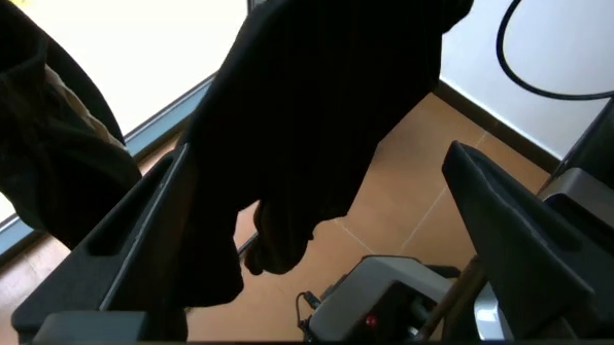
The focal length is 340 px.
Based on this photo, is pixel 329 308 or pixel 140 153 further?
pixel 140 153

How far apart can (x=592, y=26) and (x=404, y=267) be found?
0.948 m

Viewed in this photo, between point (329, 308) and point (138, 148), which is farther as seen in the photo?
point (138, 148)

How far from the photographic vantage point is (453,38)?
1392 millimetres

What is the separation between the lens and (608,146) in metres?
0.450

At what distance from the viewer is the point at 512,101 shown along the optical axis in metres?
1.394

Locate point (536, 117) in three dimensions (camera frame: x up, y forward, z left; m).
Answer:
(0.222, 1.369, -0.929)

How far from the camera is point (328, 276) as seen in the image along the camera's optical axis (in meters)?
1.217

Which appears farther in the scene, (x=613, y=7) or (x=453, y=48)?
(x=453, y=48)

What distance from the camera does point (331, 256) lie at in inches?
49.24

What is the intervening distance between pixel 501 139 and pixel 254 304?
4.253ft

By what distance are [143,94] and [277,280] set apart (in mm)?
901

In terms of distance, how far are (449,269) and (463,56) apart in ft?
2.970

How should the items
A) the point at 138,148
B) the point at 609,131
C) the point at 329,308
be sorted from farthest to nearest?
1. the point at 138,148
2. the point at 329,308
3. the point at 609,131

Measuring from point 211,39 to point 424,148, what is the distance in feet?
3.459

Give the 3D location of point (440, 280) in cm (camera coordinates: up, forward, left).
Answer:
(-31.1, 97.1, -38.2)

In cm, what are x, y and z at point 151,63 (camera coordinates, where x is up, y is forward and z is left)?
(42.7, 127.5, 60.6)

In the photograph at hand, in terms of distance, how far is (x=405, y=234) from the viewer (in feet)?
4.356

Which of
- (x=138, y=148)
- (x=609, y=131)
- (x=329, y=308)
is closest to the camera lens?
(x=609, y=131)

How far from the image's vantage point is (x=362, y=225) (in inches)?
52.06

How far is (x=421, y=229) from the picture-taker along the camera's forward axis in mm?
1345

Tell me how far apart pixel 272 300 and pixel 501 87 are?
1.240 meters

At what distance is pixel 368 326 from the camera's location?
908 mm
